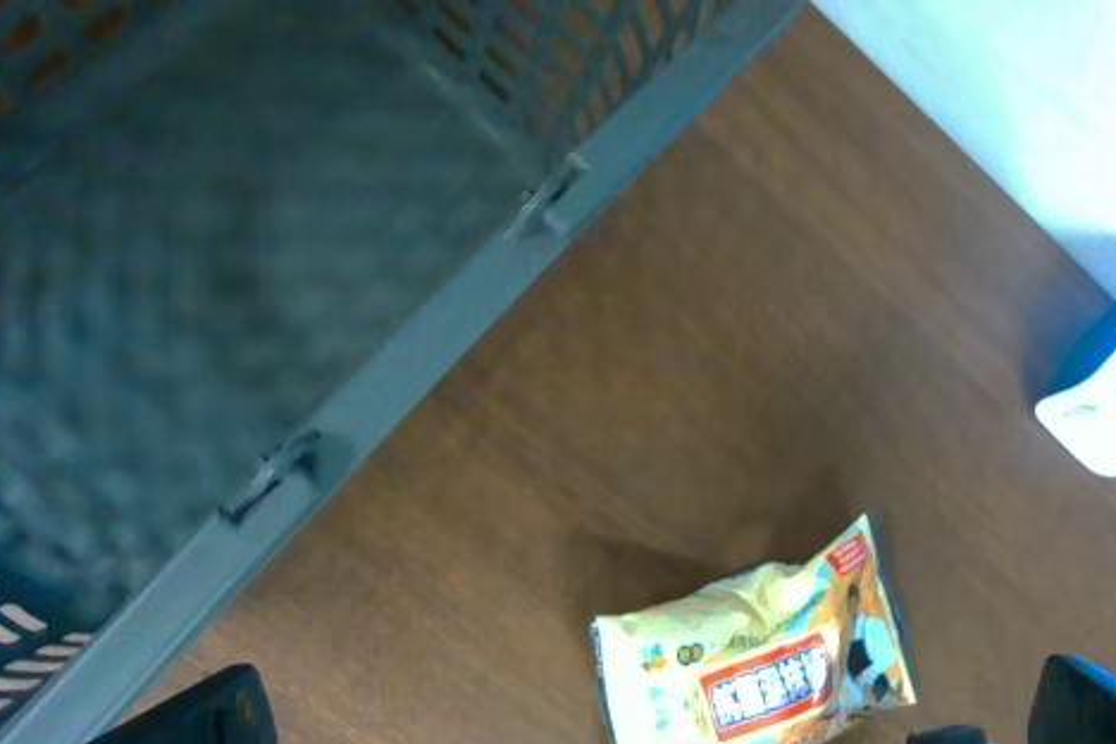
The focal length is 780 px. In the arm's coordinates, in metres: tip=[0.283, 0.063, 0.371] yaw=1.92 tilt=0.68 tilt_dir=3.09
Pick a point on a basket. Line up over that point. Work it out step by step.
Basket: pixel (239, 194)
Going straight down, the gripper lands at: (461, 583)
Offset right in the image ≈ -0.132 m
Offset up in the image ≈ 0.214 m
Image right, in the arm's axes = (cos(yaw), sin(yaw)) = (cos(1.92), sin(1.92)) = (-0.342, 0.940)
Image up, in the arm's axes = (-sin(yaw), cos(yaw)) = (-0.940, -0.342)
Move = offset right · image right + offset up · image up = -0.132 · (-0.342, 0.940) + 0.214 · (-0.940, -0.342) = (-0.156, -0.197) m
Target = tip + move = (0.283, 0.063) + (-0.156, -0.197) = (0.127, -0.134) m
Distance to move = √((-0.156)² + (-0.197)²) = 0.251 m
Lined up before moving (within 0.02 m)? 0.251 ≥ 0.02, so no
